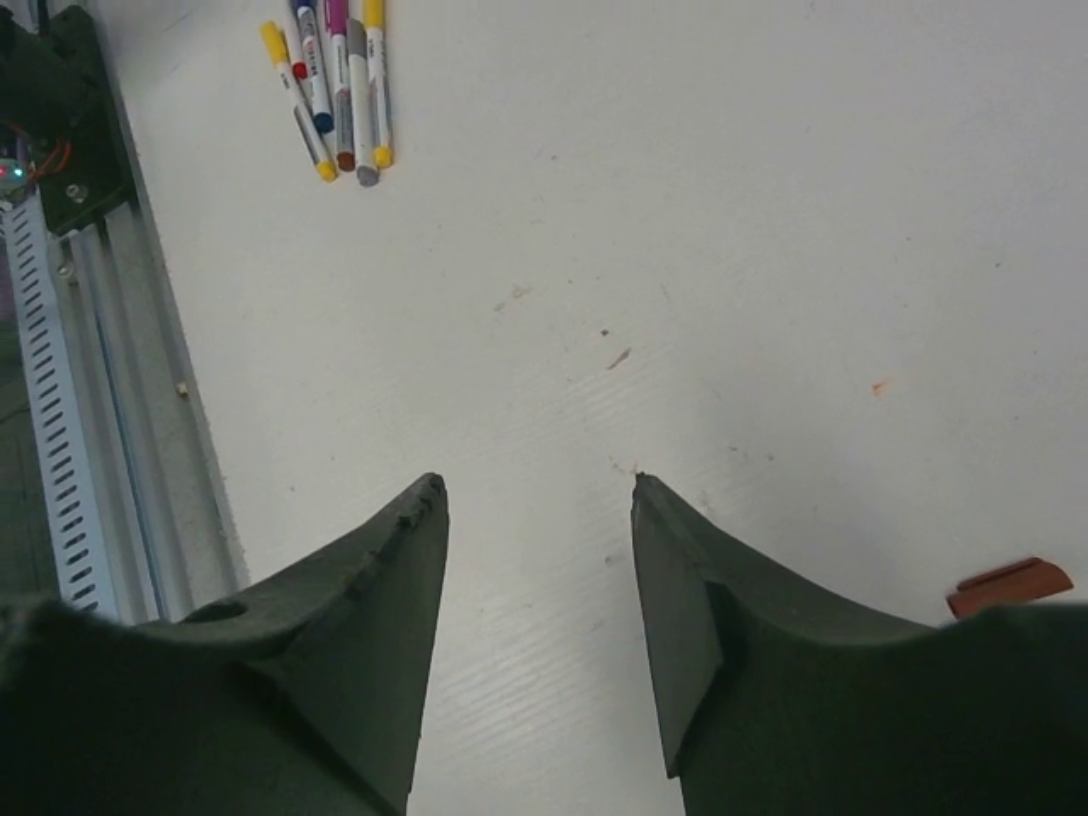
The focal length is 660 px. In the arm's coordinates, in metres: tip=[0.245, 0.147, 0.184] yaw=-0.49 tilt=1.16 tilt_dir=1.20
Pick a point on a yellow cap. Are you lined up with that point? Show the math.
Yellow cap: at (269, 33)
Spot straight below the gripper: (641, 541)
Error right in the picture ≈ -0.235 m
Error up in the picture ≈ 0.338 m
Picture right, in the arm's axes = (cos(yaw), sin(yaw)) = (cos(-0.49), sin(-0.49)) = (0.882, -0.471)
Picture up, in the arm's axes = (-sin(yaw), cos(yaw)) = (0.471, 0.882)
Move = error right * picture right + error up * picture up = -0.235 * (0.882, -0.471) + 0.338 * (0.471, 0.882) = (-0.048, 0.409) m
Target = tip + move = (0.245, 0.147) + (-0.048, 0.409) = (0.197, 0.556) m
Distance to move = sqrt((-0.048)^2 + 0.409^2) = 0.412 m
Lined up (within 0.02 m)? 0.412 >= 0.02, so no
